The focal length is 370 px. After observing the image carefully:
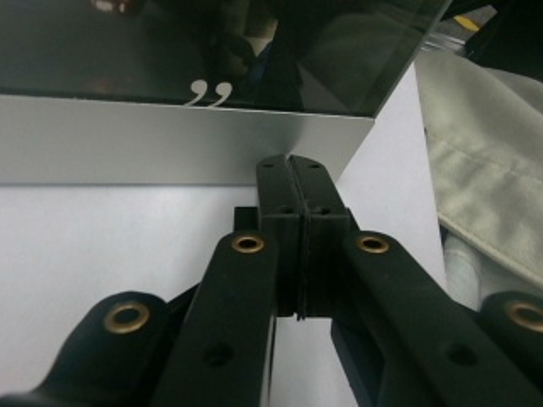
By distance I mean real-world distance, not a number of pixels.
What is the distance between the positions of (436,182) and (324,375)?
11.9 cm

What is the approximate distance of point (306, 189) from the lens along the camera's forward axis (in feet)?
0.293

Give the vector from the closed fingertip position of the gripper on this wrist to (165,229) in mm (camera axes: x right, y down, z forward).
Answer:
(-30, 11, -13)

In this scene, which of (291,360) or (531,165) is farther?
(531,165)

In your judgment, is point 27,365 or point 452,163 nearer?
point 27,365

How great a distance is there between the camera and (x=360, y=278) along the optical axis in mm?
65

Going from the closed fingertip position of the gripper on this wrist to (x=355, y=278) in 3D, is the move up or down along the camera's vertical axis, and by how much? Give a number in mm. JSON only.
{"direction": "down", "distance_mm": 18}

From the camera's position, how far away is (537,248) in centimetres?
15.0

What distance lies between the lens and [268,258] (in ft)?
0.227

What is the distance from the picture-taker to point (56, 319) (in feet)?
0.283

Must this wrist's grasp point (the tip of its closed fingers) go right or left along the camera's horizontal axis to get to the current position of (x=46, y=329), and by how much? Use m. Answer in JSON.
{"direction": "left", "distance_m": 0.055}

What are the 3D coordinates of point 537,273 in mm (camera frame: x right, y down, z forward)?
(105, 28, 146)

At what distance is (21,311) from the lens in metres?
0.085

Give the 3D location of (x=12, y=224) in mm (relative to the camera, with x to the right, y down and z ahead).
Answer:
(-65, 5, 90)

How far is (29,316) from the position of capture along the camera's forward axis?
8.5 cm

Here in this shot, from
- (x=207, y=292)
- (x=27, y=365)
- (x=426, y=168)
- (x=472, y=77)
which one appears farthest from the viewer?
(x=472, y=77)

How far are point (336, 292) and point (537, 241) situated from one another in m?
0.114

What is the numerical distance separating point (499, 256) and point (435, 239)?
2.08 inches

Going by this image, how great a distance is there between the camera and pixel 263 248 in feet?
0.235

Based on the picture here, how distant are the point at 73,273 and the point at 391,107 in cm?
12.4

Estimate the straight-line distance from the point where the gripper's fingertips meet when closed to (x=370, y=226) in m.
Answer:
0.031

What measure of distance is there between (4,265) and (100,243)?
0.022 metres

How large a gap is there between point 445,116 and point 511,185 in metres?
0.056

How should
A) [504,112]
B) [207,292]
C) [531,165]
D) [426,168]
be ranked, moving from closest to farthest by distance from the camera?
[207,292]
[426,168]
[531,165]
[504,112]

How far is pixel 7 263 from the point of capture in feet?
0.287

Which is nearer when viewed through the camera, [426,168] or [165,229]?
[165,229]

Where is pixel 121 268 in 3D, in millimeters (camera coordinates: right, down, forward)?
(-39, 17, 95)
